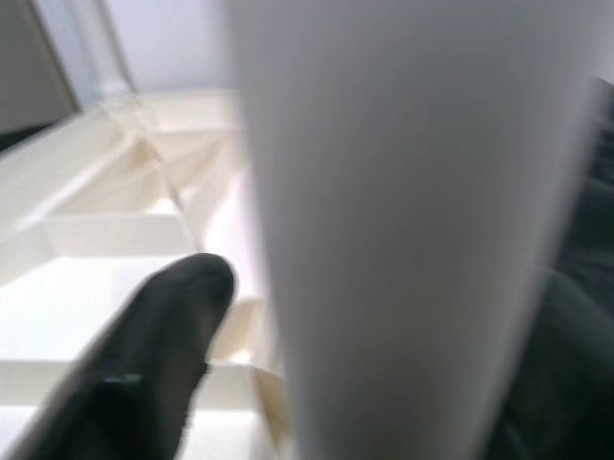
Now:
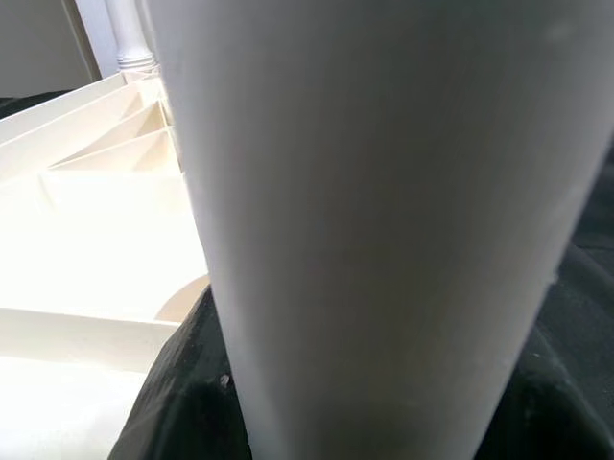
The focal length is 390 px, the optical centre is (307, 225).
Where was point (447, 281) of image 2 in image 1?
[422, 354]
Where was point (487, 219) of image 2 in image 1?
[450, 308]
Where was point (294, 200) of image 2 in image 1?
[293, 299]
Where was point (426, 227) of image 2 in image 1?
[401, 317]
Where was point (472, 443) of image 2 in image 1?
out of view
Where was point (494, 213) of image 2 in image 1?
[455, 302]
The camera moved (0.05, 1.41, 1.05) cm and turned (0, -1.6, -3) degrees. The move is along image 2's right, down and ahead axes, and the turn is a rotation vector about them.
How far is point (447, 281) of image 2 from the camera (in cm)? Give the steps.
Same point in image 1: (422, 354)
Lens distortion: small
Corrected for the turn = (422, 354) rotated by (0, 1.6, 3) degrees = (427, 361)
Shift in y = 361 − 281 = 80 px
Pixels from centre = 361 − 225 = 136 px
Depth = (focal length × move down − pixels from centre × move ahead) ÷ shift = (390 × 1.41 − 136 × 1.05) ÷ 80 = (549.9 − 142.8) ÷ 80 = 407.1 ÷ 80 = 5.1 cm
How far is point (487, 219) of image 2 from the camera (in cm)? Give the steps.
Same point in image 1: (450, 308)
Lens distortion: small
Corrected for the turn = (450, 308) rotated by (0, 1.6, 3) degrees = (458, 317)
Shift in y = 317 − 219 = 98 px
Pixels from centre = 317 − 225 = 92 px
Depth = (focal length × move down − pixels from centre × move ahead) ÷ shift = (390 × 1.41 − 92 × 1.05) ÷ 98 = (549.9 − 96.6) ÷ 98 = 453.3 ÷ 98 = 4.6 cm
